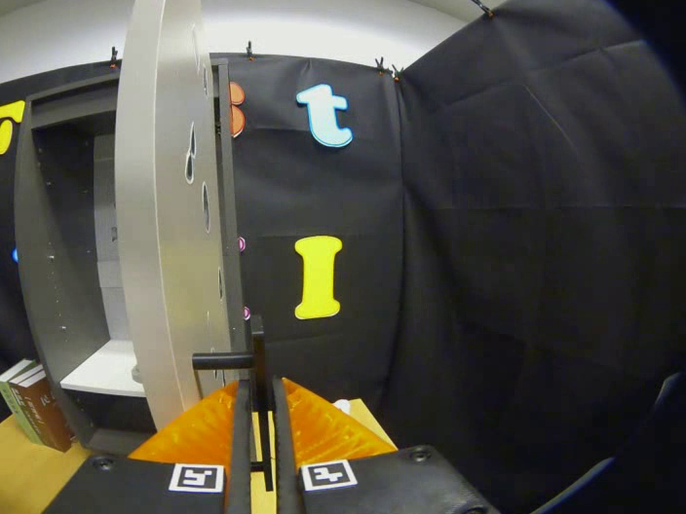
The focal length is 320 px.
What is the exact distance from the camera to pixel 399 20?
4.095 ft

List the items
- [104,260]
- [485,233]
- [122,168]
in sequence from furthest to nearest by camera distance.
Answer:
[485,233]
[104,260]
[122,168]

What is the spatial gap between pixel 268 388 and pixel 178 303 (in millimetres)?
66

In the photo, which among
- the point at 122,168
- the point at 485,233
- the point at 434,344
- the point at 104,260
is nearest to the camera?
the point at 122,168

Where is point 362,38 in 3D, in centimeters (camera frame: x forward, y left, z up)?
(115.3, -18.8, 115.3)

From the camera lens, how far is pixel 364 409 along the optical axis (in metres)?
0.890

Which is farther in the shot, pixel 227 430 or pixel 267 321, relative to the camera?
pixel 267 321

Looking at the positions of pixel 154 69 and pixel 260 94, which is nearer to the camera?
pixel 154 69

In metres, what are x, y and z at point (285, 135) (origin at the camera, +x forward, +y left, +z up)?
(0.974, 0.174, 0.466)

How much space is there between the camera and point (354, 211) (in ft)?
3.693

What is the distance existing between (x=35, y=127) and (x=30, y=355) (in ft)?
2.525

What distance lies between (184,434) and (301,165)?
1027 millimetres

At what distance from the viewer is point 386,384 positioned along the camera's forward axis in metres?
1.312

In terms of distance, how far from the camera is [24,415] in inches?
12.85

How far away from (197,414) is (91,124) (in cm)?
59.2

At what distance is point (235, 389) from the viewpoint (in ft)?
0.407

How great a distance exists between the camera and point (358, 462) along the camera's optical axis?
70mm

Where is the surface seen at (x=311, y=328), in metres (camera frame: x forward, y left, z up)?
(1.073, 0.102, -0.286)

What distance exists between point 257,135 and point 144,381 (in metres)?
0.996

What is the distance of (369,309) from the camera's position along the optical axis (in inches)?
47.20

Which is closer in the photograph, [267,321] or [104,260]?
[104,260]

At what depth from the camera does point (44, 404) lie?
370 mm

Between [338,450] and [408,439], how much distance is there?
4.505 feet
